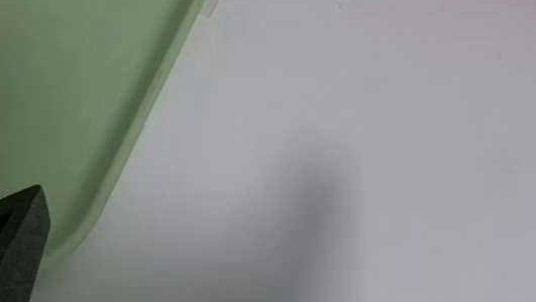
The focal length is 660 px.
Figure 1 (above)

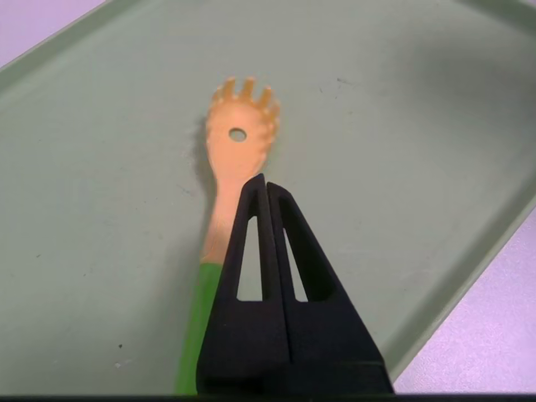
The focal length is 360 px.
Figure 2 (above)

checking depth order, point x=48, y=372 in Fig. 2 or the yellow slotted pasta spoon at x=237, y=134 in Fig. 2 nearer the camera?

point x=48, y=372 in Fig. 2

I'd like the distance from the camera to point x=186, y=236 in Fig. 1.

about 0.180 meters

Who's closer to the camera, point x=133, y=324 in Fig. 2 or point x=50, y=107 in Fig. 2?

point x=133, y=324 in Fig. 2

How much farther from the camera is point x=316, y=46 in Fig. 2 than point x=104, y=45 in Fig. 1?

0.037 meters

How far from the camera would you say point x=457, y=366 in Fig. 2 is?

about 0.153 meters

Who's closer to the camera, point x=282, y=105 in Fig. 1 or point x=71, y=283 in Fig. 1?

point x=71, y=283 in Fig. 1

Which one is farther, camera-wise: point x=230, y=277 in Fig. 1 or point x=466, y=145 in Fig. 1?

point x=466, y=145 in Fig. 1

